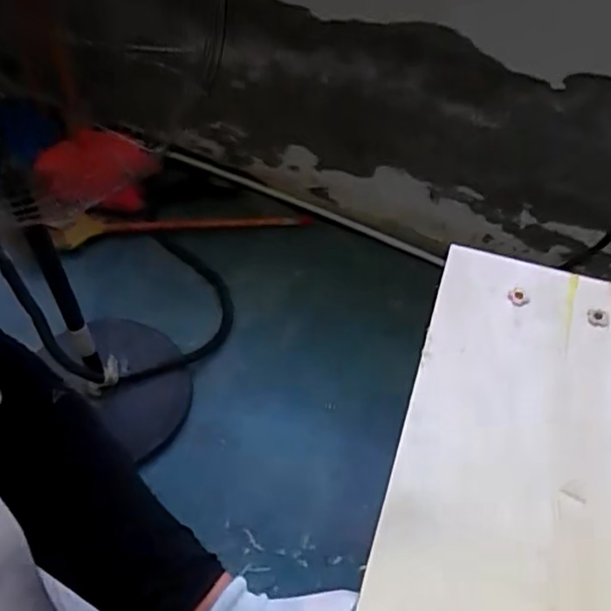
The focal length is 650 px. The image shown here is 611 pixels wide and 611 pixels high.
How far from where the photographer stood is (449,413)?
0.477 meters

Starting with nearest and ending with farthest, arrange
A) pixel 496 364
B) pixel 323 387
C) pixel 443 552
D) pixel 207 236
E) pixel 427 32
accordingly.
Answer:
pixel 443 552
pixel 496 364
pixel 427 32
pixel 323 387
pixel 207 236

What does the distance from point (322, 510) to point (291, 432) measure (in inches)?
7.98

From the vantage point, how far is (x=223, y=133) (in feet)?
6.471

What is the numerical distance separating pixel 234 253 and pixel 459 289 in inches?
52.79

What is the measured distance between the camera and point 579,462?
453 millimetres

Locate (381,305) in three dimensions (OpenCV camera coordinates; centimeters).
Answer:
(20.7, -0.1, 174.9)

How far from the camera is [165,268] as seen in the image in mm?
1802

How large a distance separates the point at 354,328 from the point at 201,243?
1.653 feet

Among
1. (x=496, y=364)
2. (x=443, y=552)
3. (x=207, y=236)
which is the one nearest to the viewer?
(x=443, y=552)

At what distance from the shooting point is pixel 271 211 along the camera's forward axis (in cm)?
192.6

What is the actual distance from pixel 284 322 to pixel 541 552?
1308mm

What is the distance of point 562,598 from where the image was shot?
0.406 m

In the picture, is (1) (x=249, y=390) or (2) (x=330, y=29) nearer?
(2) (x=330, y=29)

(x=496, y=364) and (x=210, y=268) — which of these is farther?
(x=210, y=268)

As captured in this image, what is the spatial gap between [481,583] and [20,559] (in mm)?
279

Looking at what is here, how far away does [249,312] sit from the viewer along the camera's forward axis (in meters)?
1.721

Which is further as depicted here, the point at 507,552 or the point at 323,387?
the point at 323,387

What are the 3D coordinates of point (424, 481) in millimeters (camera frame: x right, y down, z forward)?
(82, 122, 447)

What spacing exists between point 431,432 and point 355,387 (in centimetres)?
118.1

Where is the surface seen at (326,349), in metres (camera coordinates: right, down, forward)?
(0.053, 0.115, 1.681)

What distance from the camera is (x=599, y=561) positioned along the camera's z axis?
41.5cm

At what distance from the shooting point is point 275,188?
194.4 cm
